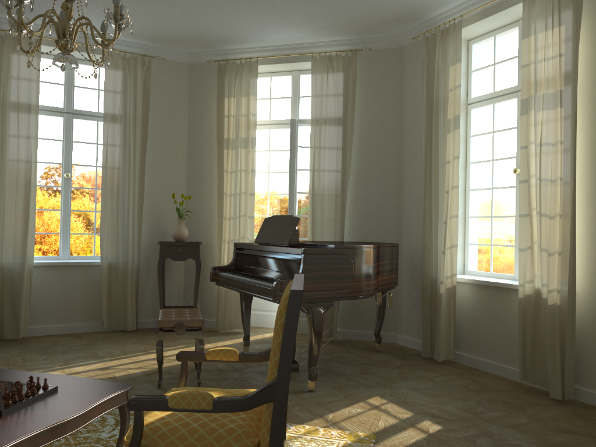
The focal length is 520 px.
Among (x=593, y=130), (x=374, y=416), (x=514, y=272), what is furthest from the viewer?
(x=514, y=272)

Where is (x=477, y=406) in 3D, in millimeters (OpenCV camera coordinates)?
(1353, 1380, 3890)

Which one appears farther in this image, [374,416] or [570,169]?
[570,169]

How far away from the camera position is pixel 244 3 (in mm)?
5278

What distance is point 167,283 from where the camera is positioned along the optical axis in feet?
22.2

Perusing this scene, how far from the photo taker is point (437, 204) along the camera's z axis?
17.5ft

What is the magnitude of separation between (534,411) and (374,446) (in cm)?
145

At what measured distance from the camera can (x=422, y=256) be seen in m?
5.37

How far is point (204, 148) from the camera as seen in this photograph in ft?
22.3

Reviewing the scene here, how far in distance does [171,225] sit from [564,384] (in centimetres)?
480

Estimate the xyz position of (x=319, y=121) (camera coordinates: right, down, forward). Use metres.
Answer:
(0.25, -1.22, 6.18)

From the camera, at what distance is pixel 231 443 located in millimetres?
1853

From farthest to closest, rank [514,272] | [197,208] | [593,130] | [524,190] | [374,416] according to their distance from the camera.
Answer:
1. [197,208]
2. [514,272]
3. [524,190]
4. [593,130]
5. [374,416]

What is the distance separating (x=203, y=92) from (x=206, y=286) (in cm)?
256

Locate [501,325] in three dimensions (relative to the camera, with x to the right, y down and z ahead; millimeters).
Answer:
(1878, 938, 4765)

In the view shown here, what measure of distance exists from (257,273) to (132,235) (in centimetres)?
229

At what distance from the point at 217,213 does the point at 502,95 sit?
11.6 ft

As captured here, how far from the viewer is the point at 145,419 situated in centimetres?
197

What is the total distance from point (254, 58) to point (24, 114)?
2.74 metres

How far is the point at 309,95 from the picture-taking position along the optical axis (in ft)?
22.1

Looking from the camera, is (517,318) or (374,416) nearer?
(374,416)

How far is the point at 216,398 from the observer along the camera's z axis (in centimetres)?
180

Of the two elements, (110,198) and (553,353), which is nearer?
(553,353)
